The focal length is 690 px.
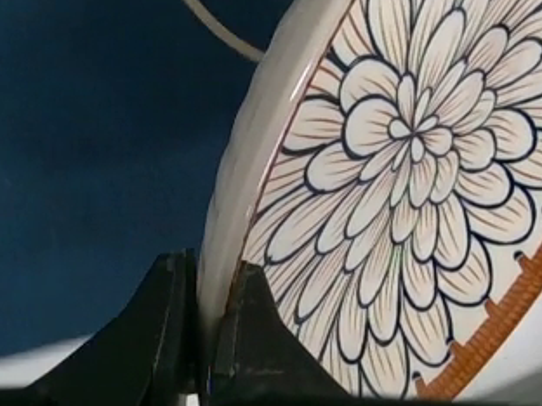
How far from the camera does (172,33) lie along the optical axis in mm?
269

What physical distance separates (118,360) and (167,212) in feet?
0.698

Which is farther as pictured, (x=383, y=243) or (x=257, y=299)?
(x=383, y=243)

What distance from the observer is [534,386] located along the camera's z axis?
557 mm

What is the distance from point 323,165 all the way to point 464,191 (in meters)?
0.080

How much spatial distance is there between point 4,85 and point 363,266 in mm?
142

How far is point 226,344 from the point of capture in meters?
0.097

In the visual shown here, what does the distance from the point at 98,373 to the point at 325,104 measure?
0.327ft

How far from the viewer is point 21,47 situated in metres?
0.239

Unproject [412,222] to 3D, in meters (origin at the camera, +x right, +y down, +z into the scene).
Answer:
(0.046, 0.007, 0.227)

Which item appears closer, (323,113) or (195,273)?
(195,273)

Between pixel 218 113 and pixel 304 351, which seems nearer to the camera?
pixel 304 351

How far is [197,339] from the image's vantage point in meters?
0.116

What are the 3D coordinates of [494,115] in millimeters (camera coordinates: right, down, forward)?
(73, -29, 227)

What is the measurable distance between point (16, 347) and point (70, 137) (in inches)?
3.69

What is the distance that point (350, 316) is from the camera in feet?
0.716

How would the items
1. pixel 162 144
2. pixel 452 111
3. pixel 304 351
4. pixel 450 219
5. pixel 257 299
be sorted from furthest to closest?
pixel 162 144
pixel 450 219
pixel 452 111
pixel 257 299
pixel 304 351

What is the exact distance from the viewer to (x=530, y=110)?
0.767ft

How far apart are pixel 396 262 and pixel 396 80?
7.0 cm

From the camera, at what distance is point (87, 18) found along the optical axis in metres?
0.248

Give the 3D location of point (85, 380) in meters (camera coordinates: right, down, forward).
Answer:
(-0.022, 0.022, 0.082)

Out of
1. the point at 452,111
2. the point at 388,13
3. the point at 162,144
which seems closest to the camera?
the point at 388,13

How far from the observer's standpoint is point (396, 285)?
0.763 ft
